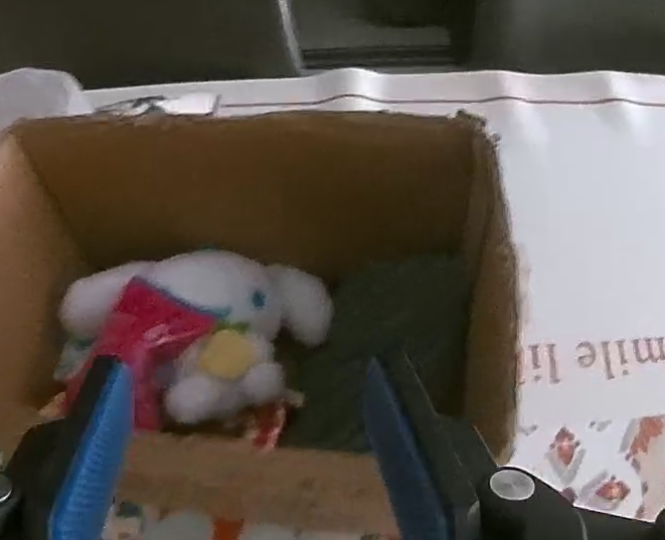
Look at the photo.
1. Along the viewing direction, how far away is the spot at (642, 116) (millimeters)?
Around 458 mm
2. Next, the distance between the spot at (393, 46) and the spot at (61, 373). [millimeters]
Around 1491 mm
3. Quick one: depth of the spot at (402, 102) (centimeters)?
Around 48.2 cm
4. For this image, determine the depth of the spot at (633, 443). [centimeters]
Around 32.3 cm
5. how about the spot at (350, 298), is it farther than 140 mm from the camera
Yes
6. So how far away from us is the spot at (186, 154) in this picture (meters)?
Around 0.285 m
